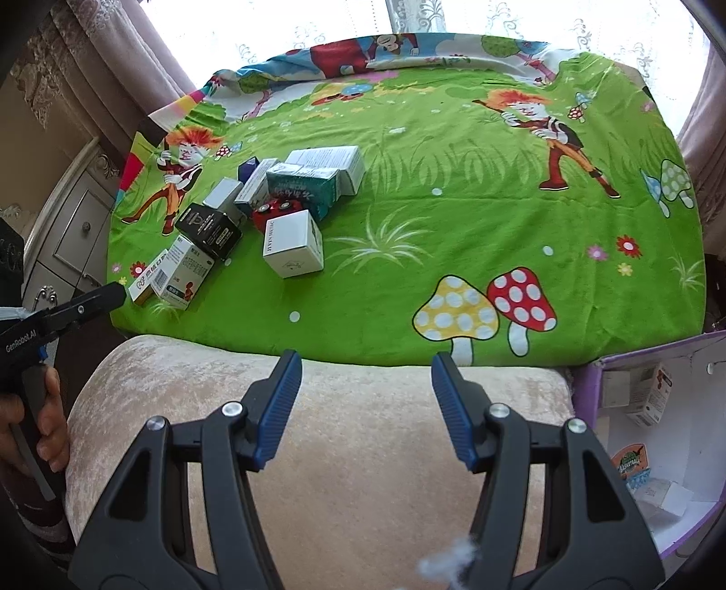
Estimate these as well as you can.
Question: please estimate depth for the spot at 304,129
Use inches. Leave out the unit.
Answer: 14.9

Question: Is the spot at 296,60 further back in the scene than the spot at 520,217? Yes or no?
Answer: yes

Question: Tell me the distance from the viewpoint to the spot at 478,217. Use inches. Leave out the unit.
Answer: 9.4

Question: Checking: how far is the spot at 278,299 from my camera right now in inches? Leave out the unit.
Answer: 9.6

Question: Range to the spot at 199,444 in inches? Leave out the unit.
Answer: 2.4

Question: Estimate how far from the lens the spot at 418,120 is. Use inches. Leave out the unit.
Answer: 12.9

